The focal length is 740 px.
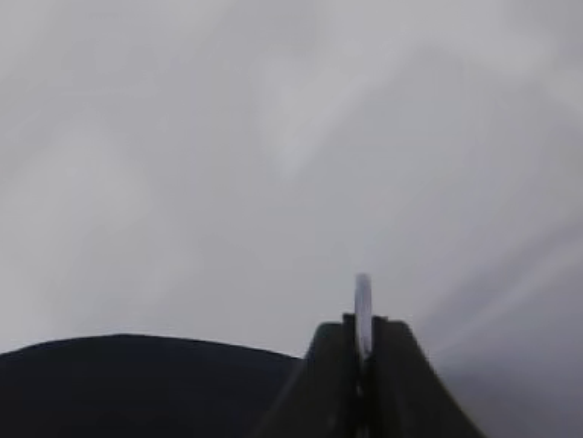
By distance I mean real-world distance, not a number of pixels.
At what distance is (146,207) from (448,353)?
0.218 m

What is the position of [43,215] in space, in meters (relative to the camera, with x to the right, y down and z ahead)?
(-0.163, -0.003, 0.517)

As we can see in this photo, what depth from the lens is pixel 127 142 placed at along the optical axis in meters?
0.500

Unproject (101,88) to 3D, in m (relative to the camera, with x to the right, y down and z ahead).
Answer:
(-0.130, -0.090, 0.532)

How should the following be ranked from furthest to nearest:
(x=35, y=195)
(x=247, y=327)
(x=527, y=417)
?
1. (x=35, y=195)
2. (x=247, y=327)
3. (x=527, y=417)

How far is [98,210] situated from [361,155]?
0.611ft

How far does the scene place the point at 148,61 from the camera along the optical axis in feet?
1.692

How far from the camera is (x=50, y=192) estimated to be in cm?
52.1

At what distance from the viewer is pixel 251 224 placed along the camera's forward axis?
0.425m

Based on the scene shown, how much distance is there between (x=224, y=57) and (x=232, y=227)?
0.389ft

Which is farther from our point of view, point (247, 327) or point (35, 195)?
point (35, 195)

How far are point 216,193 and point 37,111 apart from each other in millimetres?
189

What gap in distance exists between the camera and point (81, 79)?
21.51 inches

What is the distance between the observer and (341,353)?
0.103 m

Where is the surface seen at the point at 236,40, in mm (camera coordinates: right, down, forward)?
(-34, -114, 480)

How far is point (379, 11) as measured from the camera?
1.404ft

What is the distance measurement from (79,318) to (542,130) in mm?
293

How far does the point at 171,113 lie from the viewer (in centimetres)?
48.8

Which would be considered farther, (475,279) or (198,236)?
(198,236)

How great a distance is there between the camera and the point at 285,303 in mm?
396

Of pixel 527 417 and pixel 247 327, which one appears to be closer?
pixel 527 417

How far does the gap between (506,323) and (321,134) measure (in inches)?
6.01

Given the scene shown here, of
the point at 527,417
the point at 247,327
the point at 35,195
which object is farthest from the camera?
the point at 35,195
